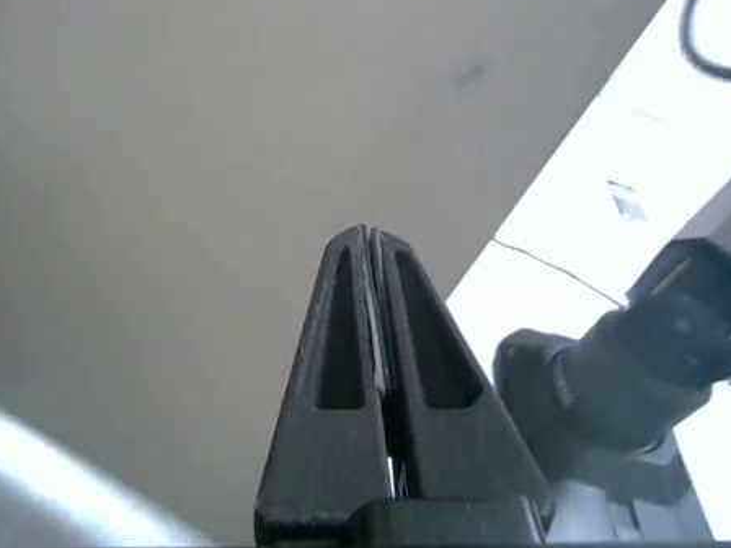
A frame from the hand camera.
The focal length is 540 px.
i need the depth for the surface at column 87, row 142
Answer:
363 mm.
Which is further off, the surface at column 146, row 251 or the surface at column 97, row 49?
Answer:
The surface at column 146, row 251.
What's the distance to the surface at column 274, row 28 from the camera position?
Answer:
314 mm.
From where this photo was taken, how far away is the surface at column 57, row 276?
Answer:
457 mm.
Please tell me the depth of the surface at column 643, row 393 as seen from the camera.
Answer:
356 mm.
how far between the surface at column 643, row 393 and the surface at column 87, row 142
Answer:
414 mm.
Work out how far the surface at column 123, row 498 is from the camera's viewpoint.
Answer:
666 mm.
